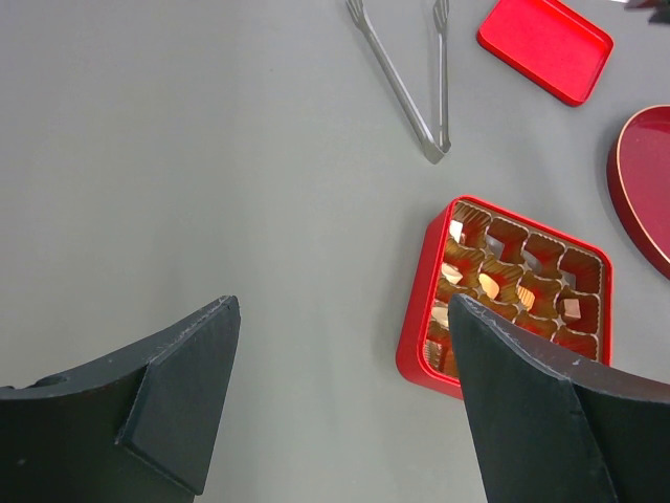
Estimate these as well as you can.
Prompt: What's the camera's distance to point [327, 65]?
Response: 20 inches

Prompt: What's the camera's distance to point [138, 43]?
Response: 18 inches

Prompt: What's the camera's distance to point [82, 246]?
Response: 14 inches

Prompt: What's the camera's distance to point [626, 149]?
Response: 22 inches

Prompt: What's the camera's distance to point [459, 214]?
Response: 17 inches

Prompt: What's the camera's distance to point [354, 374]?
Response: 15 inches

